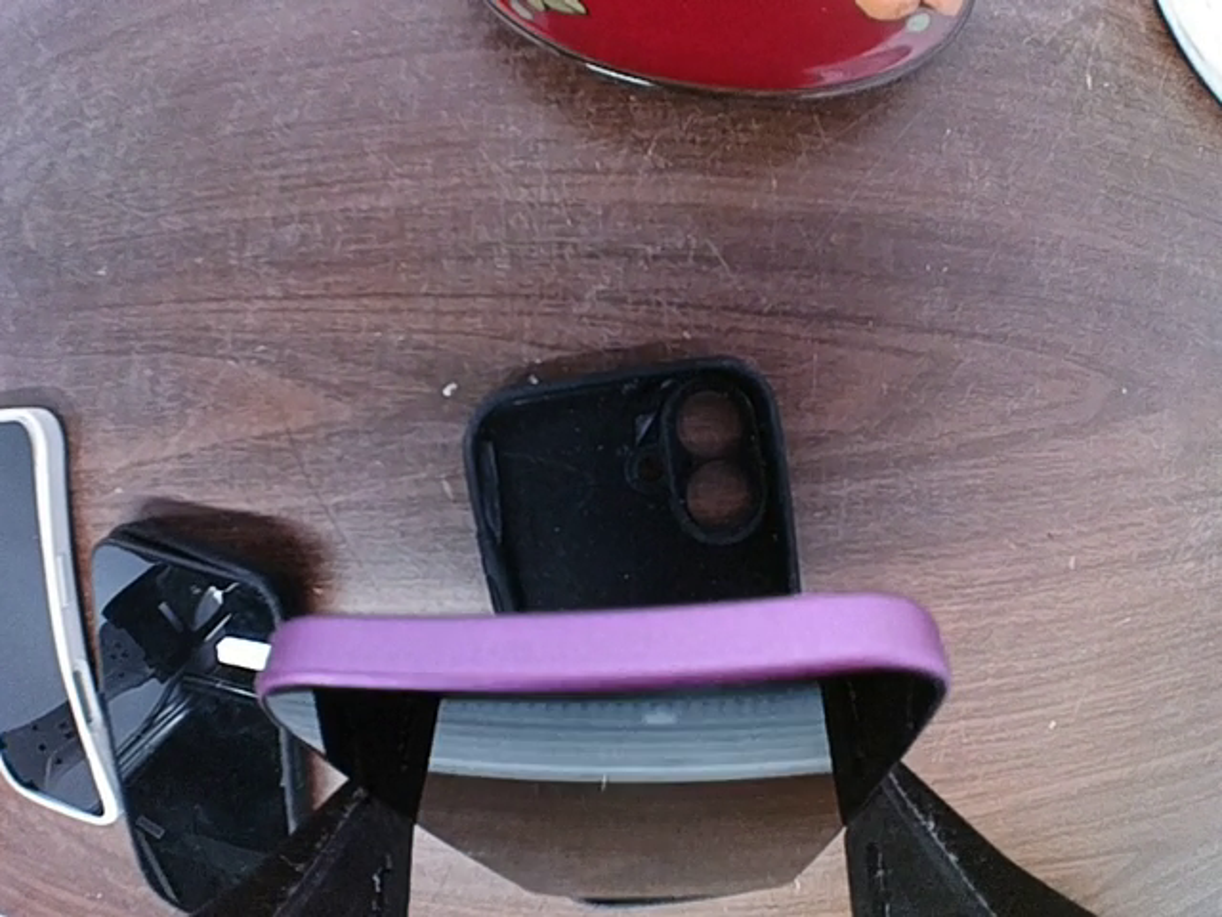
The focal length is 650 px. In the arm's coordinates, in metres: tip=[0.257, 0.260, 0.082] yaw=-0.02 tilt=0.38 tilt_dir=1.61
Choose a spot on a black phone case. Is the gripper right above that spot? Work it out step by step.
Black phone case: pixel (583, 469)
Where the gripper would land: (630, 800)
Gap right in the picture ≈ -0.012 m
Gap up in the picture ≈ 0.049 m
Picture right, in the arm's axes = (cos(yaw), sin(yaw)) = (cos(-0.02), sin(-0.02)) = (1.000, -0.020)
Picture up, in the arm's axes = (-sin(yaw), cos(yaw)) = (0.020, 1.000)
Move = gap right × picture right + gap up × picture up = -0.012 × (1.000, -0.020) + 0.049 × (0.020, 1.000) = (-0.011, 0.049) m
New position = tip + move = (0.257, 0.260) + (-0.011, 0.049) = (0.246, 0.309) m
Length of the move = √((-0.011)² + 0.049²) = 0.050 m
Lined up (within 0.02 m)? 0.050 ≥ 0.02, so no
